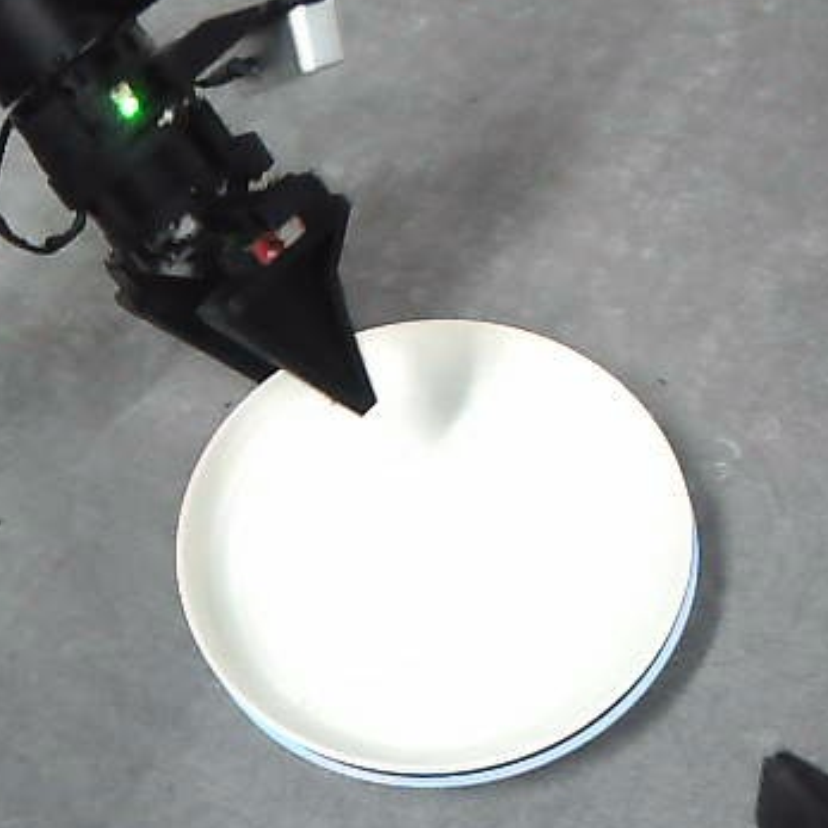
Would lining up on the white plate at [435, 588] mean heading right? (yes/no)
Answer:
Yes
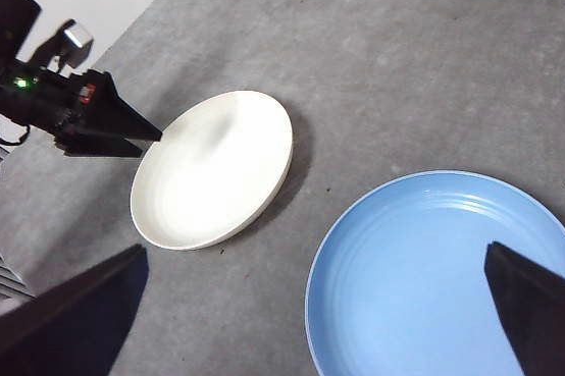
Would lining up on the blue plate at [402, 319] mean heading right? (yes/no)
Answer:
Yes
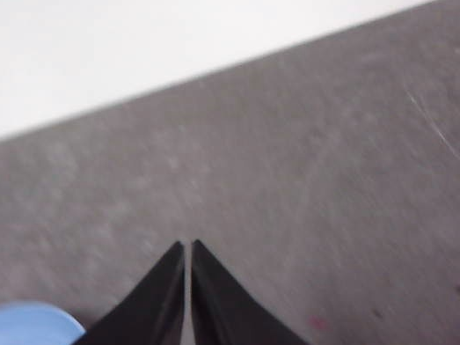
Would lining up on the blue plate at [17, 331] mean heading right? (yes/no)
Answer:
No
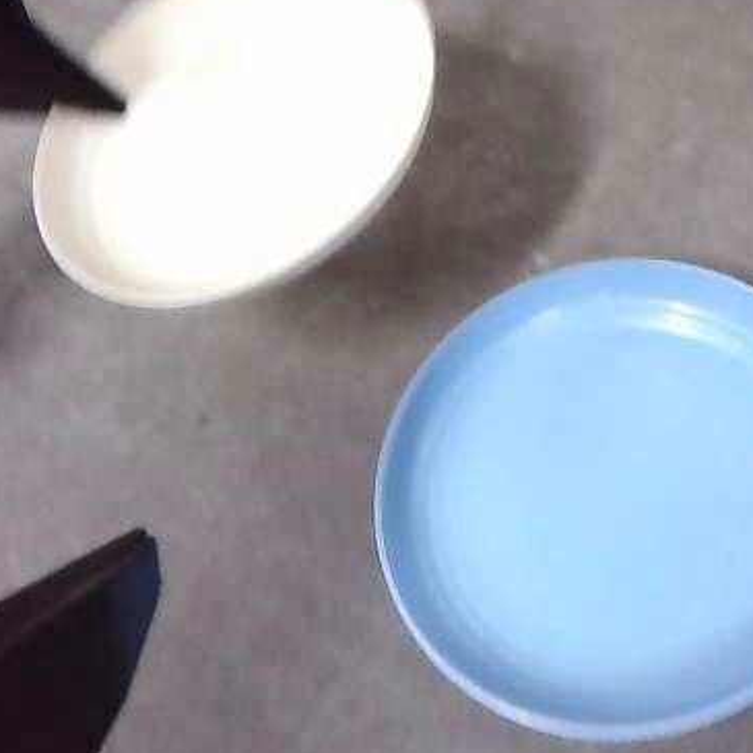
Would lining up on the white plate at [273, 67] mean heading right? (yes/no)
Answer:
No
